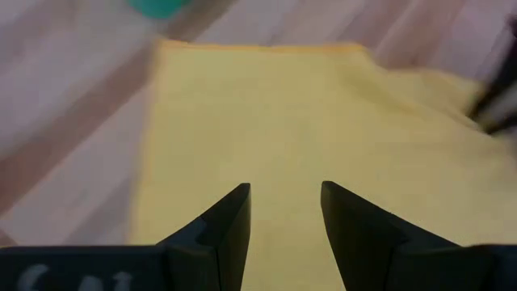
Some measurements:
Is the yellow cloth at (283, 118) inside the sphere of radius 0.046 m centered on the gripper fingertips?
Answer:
No
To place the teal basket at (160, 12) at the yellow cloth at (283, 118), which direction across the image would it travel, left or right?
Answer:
Right
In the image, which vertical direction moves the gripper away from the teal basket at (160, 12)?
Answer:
Down
